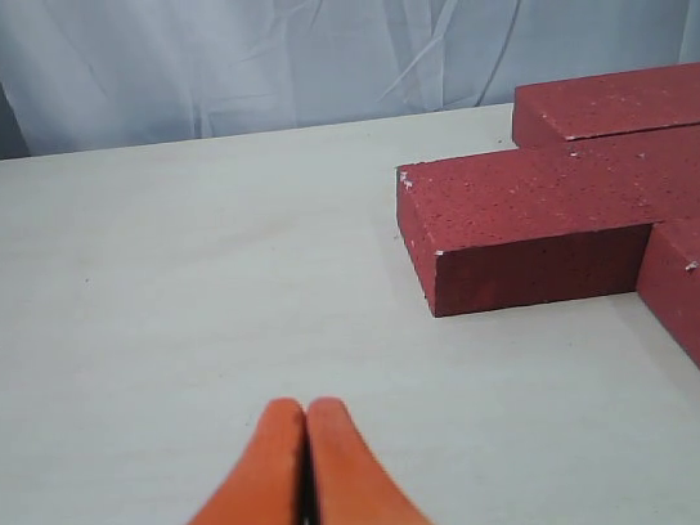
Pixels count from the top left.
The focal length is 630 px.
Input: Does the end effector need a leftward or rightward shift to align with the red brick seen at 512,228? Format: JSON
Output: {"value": "right"}
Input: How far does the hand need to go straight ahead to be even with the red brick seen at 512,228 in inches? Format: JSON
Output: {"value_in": 10.8}
